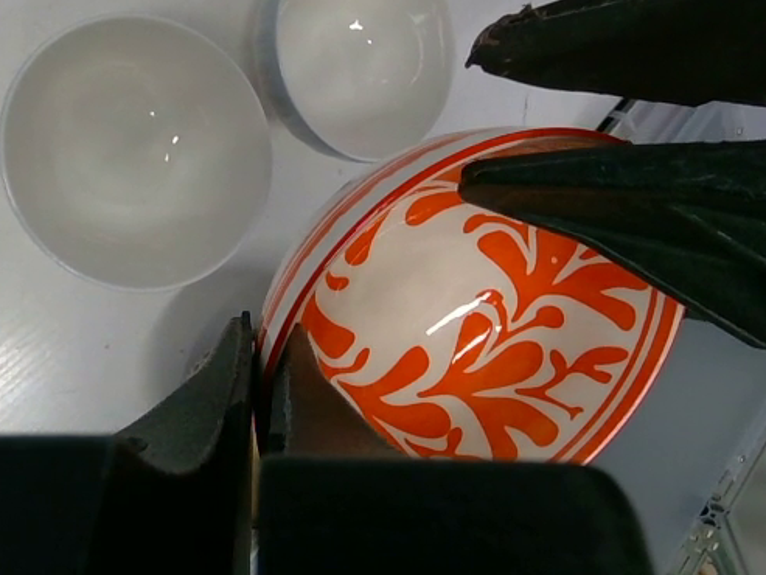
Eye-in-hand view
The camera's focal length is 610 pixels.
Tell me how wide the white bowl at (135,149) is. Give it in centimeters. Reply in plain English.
Measured across, the white bowl at (135,149) comes to 11.8 centimeters.
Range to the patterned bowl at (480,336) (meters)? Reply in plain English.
Along the camera's viewing axis, the patterned bowl at (480,336) is 0.189 meters out.
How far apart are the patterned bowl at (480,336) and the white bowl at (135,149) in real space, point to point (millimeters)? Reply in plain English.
distance from the patterned bowl at (480,336) to the white bowl at (135,149) is roughly 204 millimeters
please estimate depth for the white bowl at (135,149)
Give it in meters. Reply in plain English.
The distance from the camera to the white bowl at (135,149) is 0.314 meters.
